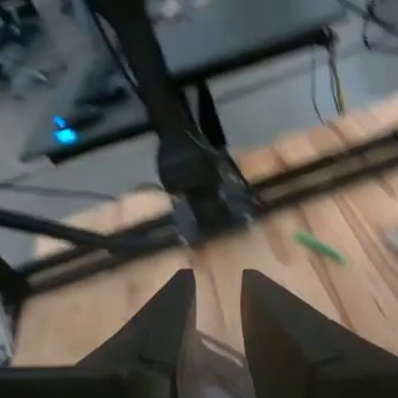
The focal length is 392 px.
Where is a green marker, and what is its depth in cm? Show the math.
Location: (321, 246)
Opposite edges: (297, 233), (341, 262)
Apparent size = sqrt((341 - 297)^2 + (262 - 233)^2) = 53 px
Physical size: about 7.6 cm
Depth = focal length * physical size / apparent size = 392 * 7.6 / 53 = 56.2 cm
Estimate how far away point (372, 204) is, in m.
0.571
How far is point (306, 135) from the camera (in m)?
0.732
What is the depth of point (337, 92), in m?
1.181
